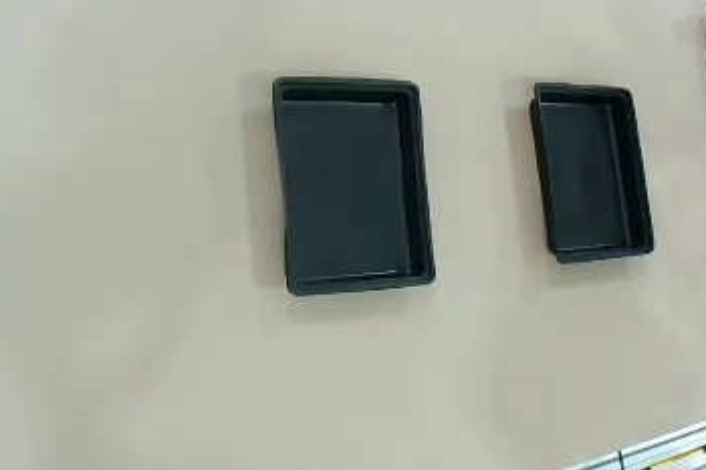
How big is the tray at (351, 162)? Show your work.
Physical size ≈ 18.9 cm
Edges: (345, 80), (361, 289)
Apparent size = √((361 − 345)² + (289 − 80)²) = 210 px
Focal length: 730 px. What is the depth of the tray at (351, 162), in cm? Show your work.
Depth = focal length × physical size / apparent size = 730 × 18.9 / 210 = 65.7 cm
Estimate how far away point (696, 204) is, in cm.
86.9
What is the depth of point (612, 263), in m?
0.799
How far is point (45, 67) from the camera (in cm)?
52.2
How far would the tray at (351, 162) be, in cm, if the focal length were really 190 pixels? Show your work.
Depth = focal length × physical size / apparent size = 190 × 18.9 / 210 = 17.1 cm
